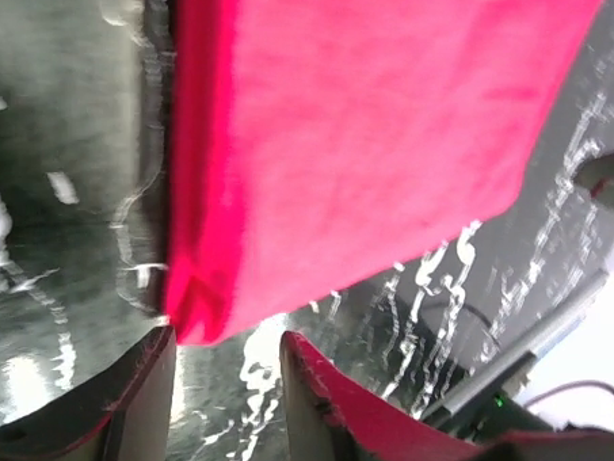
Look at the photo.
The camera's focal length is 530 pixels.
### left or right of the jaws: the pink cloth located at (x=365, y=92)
Right

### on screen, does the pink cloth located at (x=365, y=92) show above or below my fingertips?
Above

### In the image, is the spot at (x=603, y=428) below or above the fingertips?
Below

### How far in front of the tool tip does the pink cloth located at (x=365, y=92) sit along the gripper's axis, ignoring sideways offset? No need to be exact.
6 cm

